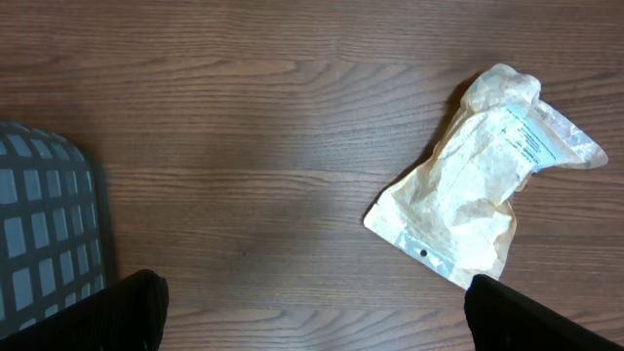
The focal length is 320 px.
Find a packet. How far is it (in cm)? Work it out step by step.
Pixel: (441, 214)
Endpoints: (414, 256), (553, 108)
Span in pixels = sqrt((553 - 414)^2 + (256 - 108)^2) = 203 px
Real span: about 21.0 cm
Depth = focal length * real span / span in pixels = 320 * 21.0 / 203 = 33.1 cm
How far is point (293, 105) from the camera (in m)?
0.358
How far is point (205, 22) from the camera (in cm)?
35.2
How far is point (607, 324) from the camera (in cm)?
37.8
